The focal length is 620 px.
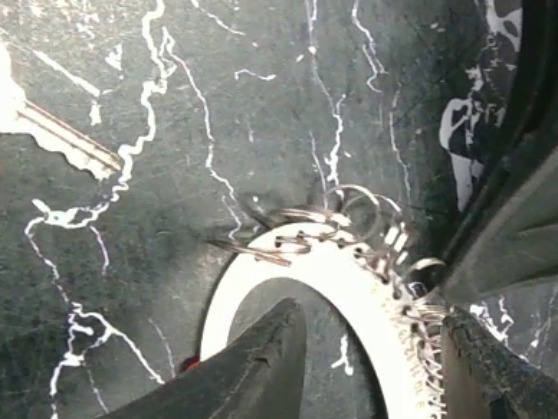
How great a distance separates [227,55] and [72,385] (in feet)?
0.33

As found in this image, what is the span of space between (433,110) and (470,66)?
26mm

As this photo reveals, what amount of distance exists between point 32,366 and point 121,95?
7.4cm

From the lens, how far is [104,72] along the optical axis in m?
0.17

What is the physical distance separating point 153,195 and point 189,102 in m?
0.03

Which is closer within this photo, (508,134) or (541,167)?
(541,167)

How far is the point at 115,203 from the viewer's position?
6.95 inches

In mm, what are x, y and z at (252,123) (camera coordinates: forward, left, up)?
(194, 7, 26)

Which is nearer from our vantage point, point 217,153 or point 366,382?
point 217,153

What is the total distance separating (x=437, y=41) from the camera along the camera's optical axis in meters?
0.23

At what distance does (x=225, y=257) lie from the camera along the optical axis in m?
0.19

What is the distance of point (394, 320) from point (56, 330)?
4.43 inches

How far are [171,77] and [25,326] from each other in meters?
0.08

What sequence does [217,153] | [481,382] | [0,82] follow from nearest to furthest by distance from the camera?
[481,382] < [0,82] < [217,153]

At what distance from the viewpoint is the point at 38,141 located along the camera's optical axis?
0.17m

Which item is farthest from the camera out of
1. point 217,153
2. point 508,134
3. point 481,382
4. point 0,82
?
point 508,134

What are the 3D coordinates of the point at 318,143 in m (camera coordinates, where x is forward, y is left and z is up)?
(0.206, -0.014, 0.022)

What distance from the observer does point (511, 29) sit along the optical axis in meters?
0.24

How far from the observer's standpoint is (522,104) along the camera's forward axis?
0.21 meters

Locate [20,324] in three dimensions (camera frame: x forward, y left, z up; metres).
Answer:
(0.168, 0.064, -0.029)

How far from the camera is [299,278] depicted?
20.7 centimetres

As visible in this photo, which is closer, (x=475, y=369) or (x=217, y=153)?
(x=475, y=369)

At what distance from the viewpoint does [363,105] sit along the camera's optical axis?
0.699 feet
